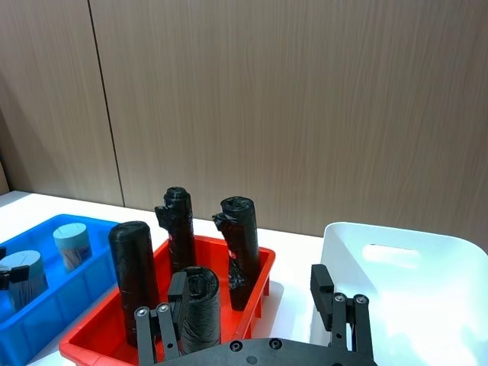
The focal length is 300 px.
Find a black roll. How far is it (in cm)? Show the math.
Pixel: (130, 238)
Endpoints: (118, 285), (156, 280)
Size in the image = sqrt((156 - 118)^2 + (285 - 280)^2) = 38 px
Real size: about 4.2 cm
Depth = focal length * real size / size in the image = 300 * 4.2 / 38 = 33.2 cm
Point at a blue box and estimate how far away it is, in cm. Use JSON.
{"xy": [27, 329], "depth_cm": 34.9}
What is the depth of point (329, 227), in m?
0.434
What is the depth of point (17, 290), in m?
0.399
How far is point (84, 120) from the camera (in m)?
0.698
